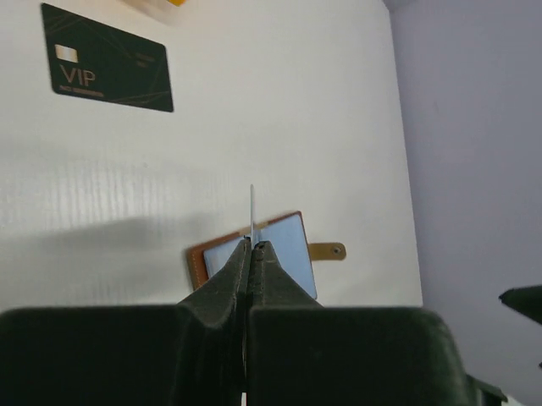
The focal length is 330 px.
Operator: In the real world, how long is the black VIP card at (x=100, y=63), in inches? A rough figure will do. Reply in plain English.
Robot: At full length, the black VIP card at (x=100, y=63) measures close to 3 inches.
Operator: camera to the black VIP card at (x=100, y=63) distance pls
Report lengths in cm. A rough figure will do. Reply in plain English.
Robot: The black VIP card at (x=100, y=63) is at a depth of 21 centimeters.
